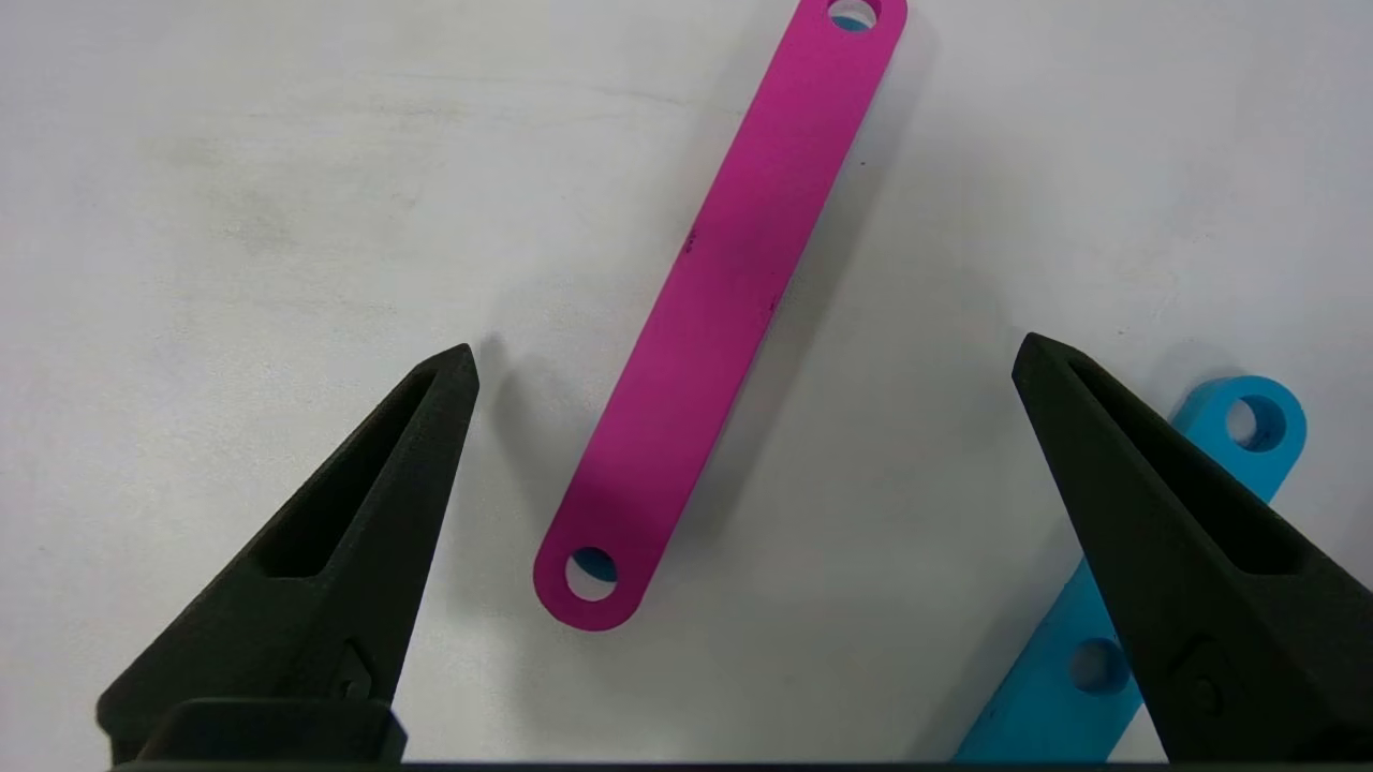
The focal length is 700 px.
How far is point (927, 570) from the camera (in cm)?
13.0
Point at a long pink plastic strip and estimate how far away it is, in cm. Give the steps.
Position in the image: (683, 373)
Opposite edges: (666, 279), (766, 326)
Span in pixels = √((766 − 666)² + (326 − 279)²) = 110 px
Real span ≈ 2.1 cm
Depth = focal length × real span / span in pixels = 700 × 2.1 / 110 = 13.4 cm
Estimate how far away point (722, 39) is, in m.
0.146
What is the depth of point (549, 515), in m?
0.133
